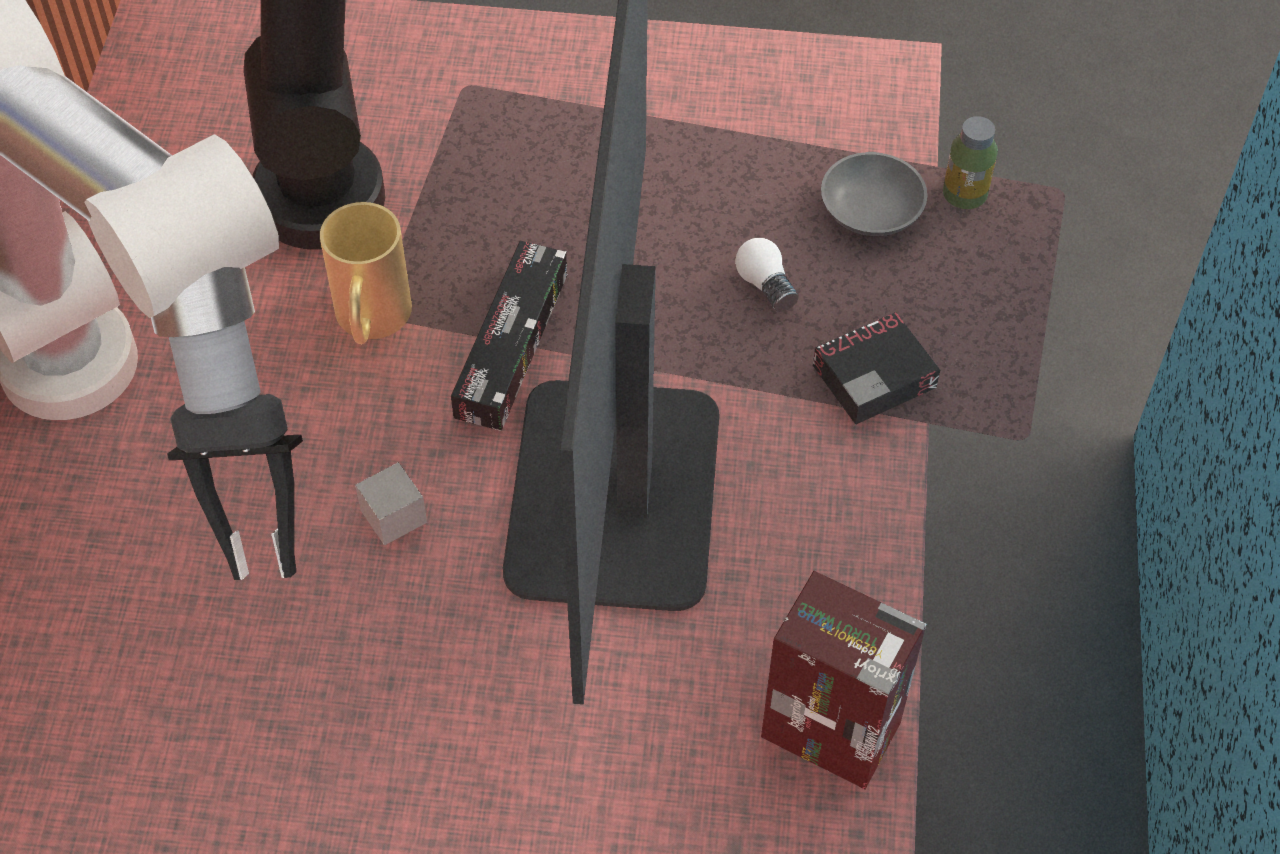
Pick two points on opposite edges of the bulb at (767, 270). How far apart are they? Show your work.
Physical size ~ 7.2 cm
Opposite edges: (742, 245), (797, 300)
Size in pixels = sqrt((797 - 742)**2 + (300 - 245)**2) = 78 px
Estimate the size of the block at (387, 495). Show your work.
Physical size ~ 5.6 cm
Opposite edges: (376, 474), (407, 532)
Size in pixels = sqrt((407 - 376)**2 + (532 - 474)**2) = 66 px
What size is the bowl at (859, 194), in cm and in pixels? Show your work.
Physical size ~ 9.9 cm
Opposite edges: (821, 194), (926, 194)
Size in pixels = 926 - 821 = 105 px
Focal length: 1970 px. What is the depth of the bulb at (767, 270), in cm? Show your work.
Distance from the camera = focal length * physical size / size in pixels = 1970 * 7.2 / 78 = 181.8 cm
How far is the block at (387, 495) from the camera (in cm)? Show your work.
Distance from the camera = focal length * physical size / size in pixels = 1970 * 5.6 / 66 = 167.2 cm
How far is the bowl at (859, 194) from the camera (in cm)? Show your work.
Distance from the camera = focal length * physical size / size in pixels = 1970 * 9.9 / 105 = 185.7 cm
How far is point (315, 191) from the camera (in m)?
1.805
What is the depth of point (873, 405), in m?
1.717
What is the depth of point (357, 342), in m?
1.729
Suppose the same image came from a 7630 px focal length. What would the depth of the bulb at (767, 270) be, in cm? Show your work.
Distance from the camera = focal length * physical size / size in pixels = 7630 * 7.2 / 78 = 704.3 cm
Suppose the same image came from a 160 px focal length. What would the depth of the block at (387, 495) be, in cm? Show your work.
Distance from the camera = focal length * physical size / size in pixels = 160 * 5.6 / 66 = 13.6 cm
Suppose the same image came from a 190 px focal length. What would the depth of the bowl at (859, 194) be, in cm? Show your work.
Distance from the camera = focal length * physical size / size in pixels = 190 * 9.9 / 105 = 17.9 cm
